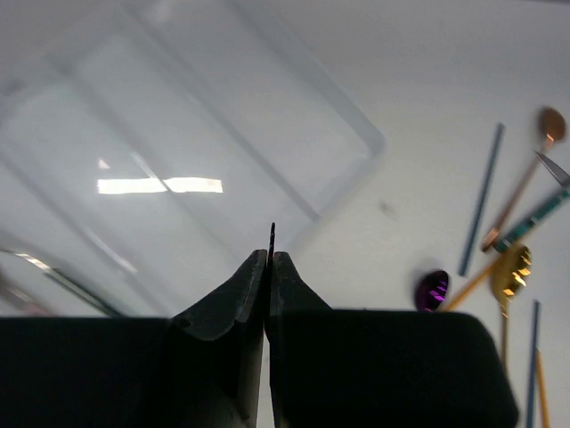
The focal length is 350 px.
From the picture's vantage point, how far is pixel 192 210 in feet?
1.079

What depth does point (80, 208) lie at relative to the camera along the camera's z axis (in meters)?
0.310

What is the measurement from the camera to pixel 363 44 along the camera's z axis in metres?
0.381

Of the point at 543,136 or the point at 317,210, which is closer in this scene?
the point at 317,210

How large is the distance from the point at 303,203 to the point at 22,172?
10.06 inches

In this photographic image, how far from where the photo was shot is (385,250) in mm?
367

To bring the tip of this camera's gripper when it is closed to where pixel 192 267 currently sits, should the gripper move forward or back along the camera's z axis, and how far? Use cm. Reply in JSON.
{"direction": "forward", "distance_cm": 17.5}

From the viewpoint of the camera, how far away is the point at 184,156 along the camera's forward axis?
332 mm

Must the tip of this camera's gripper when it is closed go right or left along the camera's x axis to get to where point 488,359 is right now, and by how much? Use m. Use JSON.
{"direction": "right", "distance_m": 0.024}

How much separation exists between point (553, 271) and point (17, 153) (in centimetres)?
57.5

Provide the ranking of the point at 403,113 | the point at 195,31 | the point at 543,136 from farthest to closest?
the point at 543,136, the point at 403,113, the point at 195,31

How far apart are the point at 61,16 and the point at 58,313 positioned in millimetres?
272

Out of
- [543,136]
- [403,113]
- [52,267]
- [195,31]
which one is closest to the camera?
[52,267]

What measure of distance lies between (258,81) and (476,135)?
25.7 centimetres

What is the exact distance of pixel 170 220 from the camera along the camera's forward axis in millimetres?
324

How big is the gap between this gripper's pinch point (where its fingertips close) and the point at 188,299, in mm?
199

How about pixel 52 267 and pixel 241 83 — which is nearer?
pixel 52 267

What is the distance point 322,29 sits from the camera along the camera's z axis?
1.225 feet

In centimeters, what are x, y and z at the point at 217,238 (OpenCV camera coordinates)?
(-6.0, 1.8, 33.1)

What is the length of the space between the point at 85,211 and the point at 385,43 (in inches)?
14.06

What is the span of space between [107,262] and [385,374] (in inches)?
12.85

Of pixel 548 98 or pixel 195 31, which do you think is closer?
pixel 195 31

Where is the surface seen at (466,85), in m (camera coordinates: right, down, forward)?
(0.216, -0.157, 0.402)

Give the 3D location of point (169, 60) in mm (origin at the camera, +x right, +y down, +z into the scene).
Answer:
(-109, -155, 336)

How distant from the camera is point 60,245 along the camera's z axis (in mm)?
304

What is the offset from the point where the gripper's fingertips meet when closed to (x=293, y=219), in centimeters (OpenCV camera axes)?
(1.7, -1.7, 19.8)

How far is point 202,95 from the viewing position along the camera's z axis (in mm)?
339
